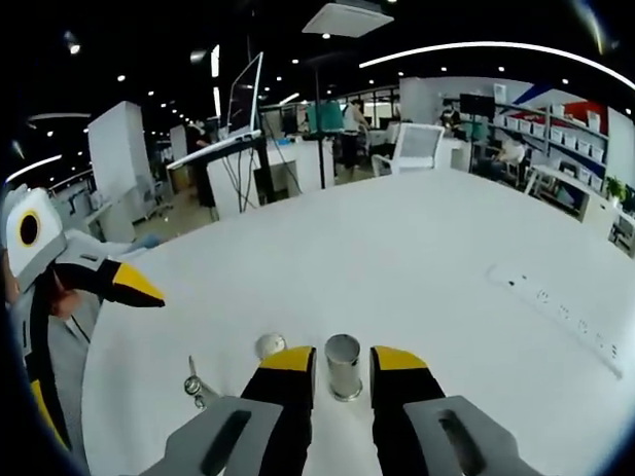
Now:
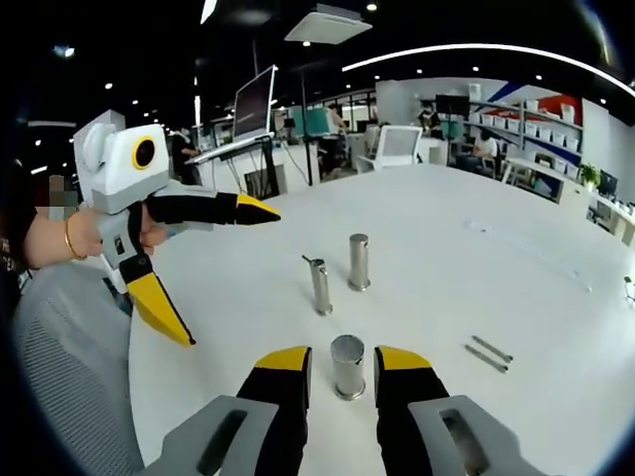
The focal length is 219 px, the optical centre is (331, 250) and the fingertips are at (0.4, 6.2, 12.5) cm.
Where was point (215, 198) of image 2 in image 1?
[96, 272]
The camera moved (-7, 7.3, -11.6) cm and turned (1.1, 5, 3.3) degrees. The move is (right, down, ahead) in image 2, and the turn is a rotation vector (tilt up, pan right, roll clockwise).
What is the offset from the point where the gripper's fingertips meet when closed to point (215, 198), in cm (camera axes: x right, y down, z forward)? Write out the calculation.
Same point in image 1: (96, 272)
Lens distortion: too large to triangulate
Depth by eye ≈ 18.7 cm
Right of the camera ≈ -11.3 cm
Down from the camera ≈ -5.0 cm
Offset = (right, down, depth) - fingertips = (-11.3, -5.0, 18.7) - (0.4, 6.2, 12.5) = (-11.7, -11.2, 6.2) cm
Between the fingers? no
